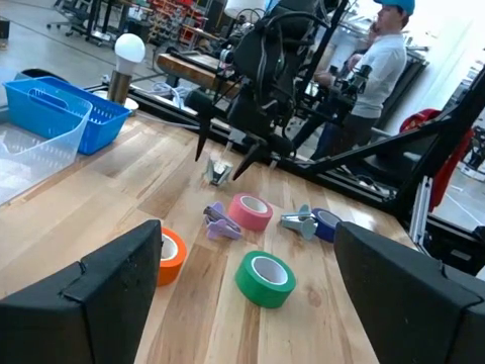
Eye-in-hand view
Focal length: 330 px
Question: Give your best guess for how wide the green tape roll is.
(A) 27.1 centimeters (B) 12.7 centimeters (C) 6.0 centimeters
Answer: C

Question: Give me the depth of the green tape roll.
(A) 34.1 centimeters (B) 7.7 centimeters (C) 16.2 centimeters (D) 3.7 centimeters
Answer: A

